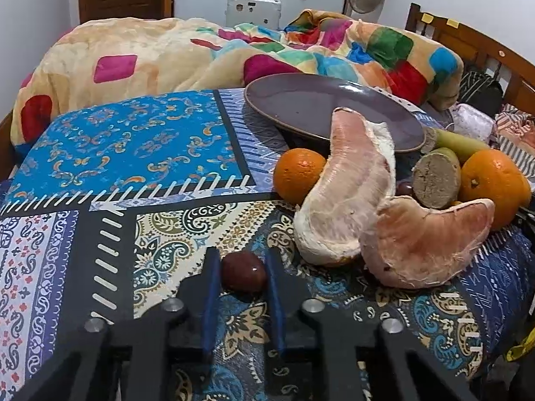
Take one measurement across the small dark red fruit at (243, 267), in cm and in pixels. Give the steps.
Physical span ≈ 1.9 cm
Endpoints: (243, 250), (243, 292)
Apparent span = 292 − 250 = 42 px
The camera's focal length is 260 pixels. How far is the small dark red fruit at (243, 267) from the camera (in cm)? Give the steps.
Distance from the camera = focal length × physical span / apparent span = 260 × 1.9 / 42 = 11.8 cm
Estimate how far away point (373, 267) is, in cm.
10.8
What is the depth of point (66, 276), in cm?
11.0
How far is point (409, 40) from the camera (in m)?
0.563
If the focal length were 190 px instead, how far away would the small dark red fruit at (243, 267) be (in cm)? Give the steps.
Distance from the camera = focal length × physical span / apparent span = 190 × 1.9 / 42 = 8.6 cm
